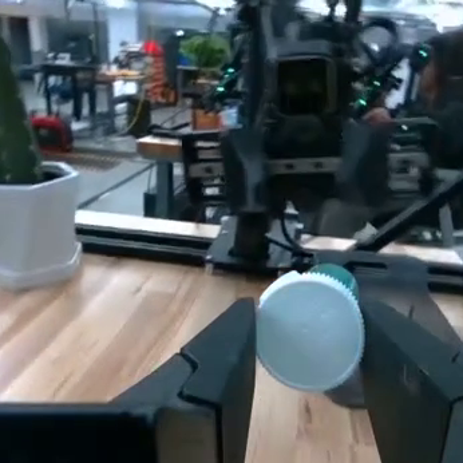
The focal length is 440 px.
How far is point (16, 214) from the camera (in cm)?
52.5
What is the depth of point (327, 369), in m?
0.096
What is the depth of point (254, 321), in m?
0.092
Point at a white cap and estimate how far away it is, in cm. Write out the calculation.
Pixel: (311, 340)
Opposite edges: (307, 389), (313, 273)
Apparent span = √((313 - 307)² + (389 - 273)²) = 116 px
True span ≈ 2.6 cm
Depth = focal length · true span / apparent span = 440 · 2.6 / 116 = 9.9 cm
